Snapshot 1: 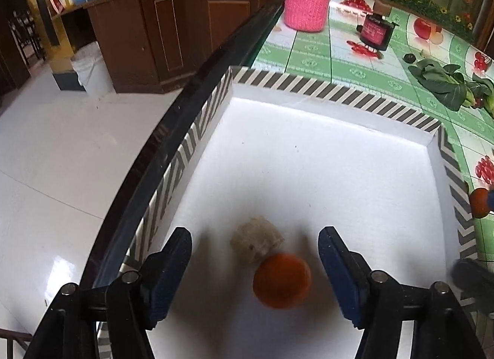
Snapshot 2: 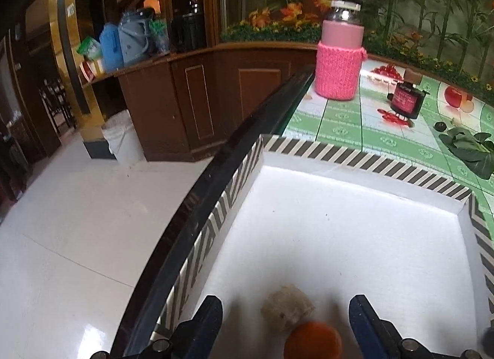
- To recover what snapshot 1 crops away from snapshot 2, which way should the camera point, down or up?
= up
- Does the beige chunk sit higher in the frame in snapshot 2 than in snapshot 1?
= no
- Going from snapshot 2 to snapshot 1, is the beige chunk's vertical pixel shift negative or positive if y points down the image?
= negative
